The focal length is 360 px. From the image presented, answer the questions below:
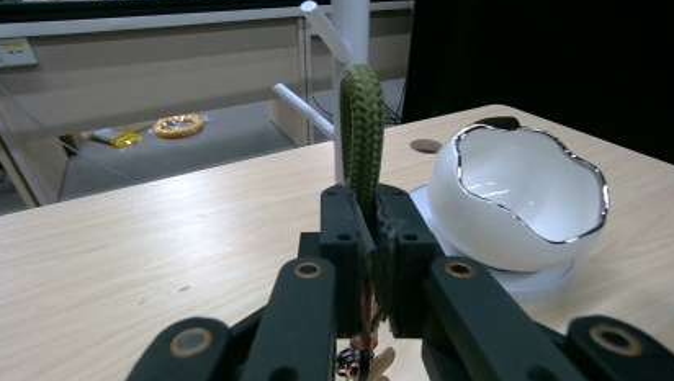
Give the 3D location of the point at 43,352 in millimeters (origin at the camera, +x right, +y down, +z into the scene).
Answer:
(-206, 114, 246)

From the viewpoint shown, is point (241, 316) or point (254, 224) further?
point (254, 224)

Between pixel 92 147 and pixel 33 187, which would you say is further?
pixel 92 147

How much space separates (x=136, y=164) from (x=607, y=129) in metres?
1.932

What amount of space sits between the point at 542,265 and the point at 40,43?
59.64 inches

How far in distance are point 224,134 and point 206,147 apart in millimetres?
188

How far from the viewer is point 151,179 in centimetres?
164.6

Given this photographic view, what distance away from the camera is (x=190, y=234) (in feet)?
1.169

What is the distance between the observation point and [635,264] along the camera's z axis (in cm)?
32.5

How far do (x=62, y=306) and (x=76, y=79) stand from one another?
4.226 feet

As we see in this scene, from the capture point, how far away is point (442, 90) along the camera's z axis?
1.456m

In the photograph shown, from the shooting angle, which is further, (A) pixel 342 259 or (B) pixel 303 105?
(B) pixel 303 105

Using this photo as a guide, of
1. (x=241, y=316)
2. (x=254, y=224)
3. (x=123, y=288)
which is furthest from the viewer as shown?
(x=254, y=224)

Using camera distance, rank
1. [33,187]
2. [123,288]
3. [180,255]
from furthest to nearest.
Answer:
[33,187] > [180,255] > [123,288]

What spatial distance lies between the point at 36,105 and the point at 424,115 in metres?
1.466

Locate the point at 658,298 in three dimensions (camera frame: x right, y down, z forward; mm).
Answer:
(263, 89, 292)

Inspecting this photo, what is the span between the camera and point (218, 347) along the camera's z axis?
0.053 meters

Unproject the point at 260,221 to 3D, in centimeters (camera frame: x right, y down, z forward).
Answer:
(-8.1, 3.3, 37.6)

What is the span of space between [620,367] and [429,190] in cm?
25.5

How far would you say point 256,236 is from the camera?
13.99 inches

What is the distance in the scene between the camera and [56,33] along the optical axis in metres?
1.127

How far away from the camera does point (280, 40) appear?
1.567 m

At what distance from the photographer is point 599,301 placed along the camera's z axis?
29.0 centimetres
